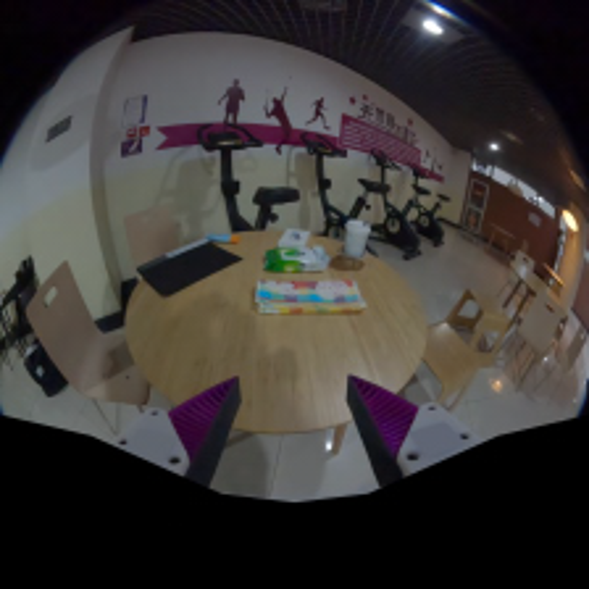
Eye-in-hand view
| 3D dist the white cup at (x=356, y=240) to point (x=180, y=301) | 0.59 metres |
| farther item, the round wooden table at (x=264, y=343) vs the white cup at (x=356, y=240) | the white cup |
| sensor-to-green-and-white box at (x=293, y=256) distance | 0.75 metres |
| farther from lens, point (x=243, y=182) or the folded towel at (x=308, y=295) | point (x=243, y=182) |
| estimated 3D distance, the round wooden table at (x=264, y=343) to the green-and-white box at (x=293, y=256) | 0.36 metres |
| depth at point (x=135, y=174) | 1.40 metres |
| camera range to point (x=214, y=301) | 0.58 metres |
| camera range gap point (x=429, y=253) over point (x=256, y=422) | 3.15 metres |
